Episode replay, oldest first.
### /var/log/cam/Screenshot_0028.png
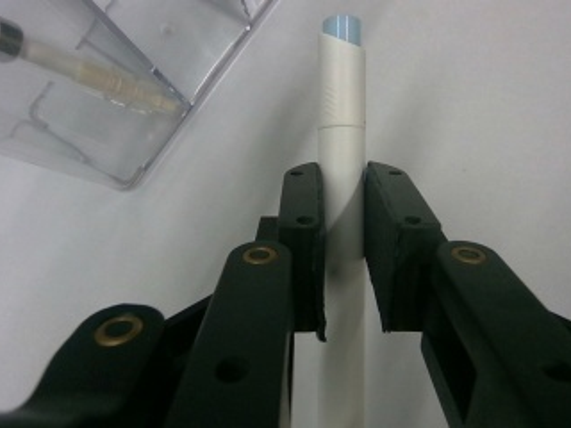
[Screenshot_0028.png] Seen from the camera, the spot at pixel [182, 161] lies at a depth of 16 cm.
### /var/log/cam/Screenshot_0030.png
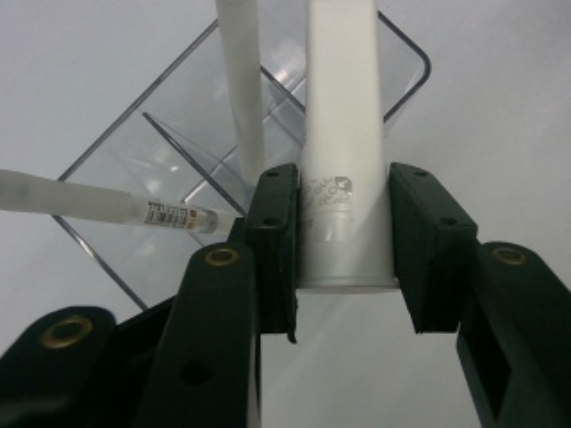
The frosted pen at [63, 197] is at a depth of 12 cm.
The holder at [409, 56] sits 22 cm from the camera.
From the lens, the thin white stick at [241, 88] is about 14 cm away.
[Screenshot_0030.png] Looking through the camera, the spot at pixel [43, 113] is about 24 cm away.
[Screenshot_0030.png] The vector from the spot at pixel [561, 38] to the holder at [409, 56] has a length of 9 cm.
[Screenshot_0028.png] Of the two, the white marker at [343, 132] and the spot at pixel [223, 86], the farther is the spot at pixel [223, 86].
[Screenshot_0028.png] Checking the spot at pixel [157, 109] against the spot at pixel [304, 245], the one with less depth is the spot at pixel [304, 245].
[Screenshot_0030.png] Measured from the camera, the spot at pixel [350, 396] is 22 cm away.
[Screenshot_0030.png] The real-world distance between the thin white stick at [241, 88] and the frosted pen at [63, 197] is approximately 7 cm.
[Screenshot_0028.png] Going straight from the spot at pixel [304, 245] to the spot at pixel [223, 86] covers 10 cm.
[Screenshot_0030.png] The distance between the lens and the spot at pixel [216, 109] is 23 cm.
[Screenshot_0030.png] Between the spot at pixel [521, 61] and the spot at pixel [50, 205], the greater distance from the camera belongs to the spot at pixel [521, 61].
